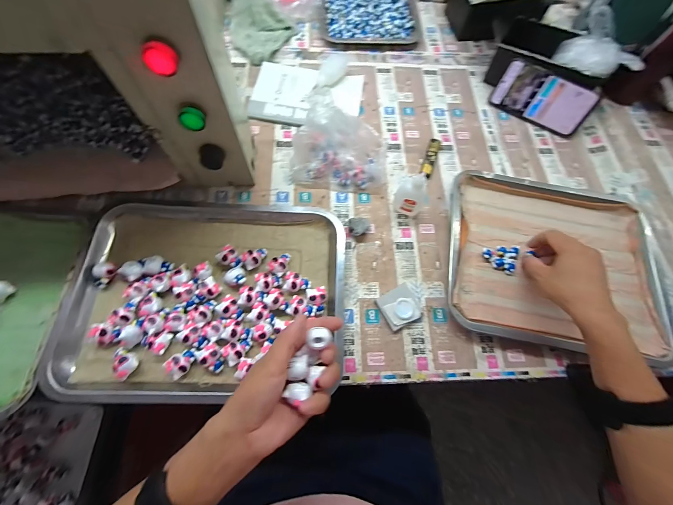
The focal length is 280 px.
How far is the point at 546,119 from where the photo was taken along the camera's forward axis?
20.32 inches

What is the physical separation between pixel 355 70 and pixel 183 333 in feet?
1.80

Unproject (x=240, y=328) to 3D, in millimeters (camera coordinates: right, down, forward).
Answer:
(-121, 96, 356)

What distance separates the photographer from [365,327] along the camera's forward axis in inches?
15.12

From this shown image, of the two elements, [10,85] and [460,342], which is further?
[10,85]

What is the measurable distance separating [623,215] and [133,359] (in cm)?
73.2

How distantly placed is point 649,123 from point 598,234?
256 mm

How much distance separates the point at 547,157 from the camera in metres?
0.50

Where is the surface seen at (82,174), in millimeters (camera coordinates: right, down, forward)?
(-390, -120, 436)

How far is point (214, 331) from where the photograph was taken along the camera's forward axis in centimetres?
34.8

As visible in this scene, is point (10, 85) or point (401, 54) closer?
point (10, 85)

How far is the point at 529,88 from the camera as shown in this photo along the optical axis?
1.666 feet

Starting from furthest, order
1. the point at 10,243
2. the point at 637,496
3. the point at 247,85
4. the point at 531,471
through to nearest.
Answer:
1. the point at 531,471
2. the point at 247,85
3. the point at 10,243
4. the point at 637,496

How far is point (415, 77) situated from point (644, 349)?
0.57m

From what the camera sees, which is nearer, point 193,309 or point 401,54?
point 193,309

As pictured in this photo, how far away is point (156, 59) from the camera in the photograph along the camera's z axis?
0.817ft

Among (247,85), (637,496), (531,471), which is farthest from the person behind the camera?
(531,471)

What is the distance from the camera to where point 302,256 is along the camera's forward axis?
41.3 cm

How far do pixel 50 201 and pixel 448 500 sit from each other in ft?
4.00

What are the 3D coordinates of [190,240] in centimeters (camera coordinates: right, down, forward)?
(-21.2, -1.7, 41.2)

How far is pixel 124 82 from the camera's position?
0.28 meters

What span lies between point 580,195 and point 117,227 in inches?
28.56

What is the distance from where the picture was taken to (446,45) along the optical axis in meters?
0.60
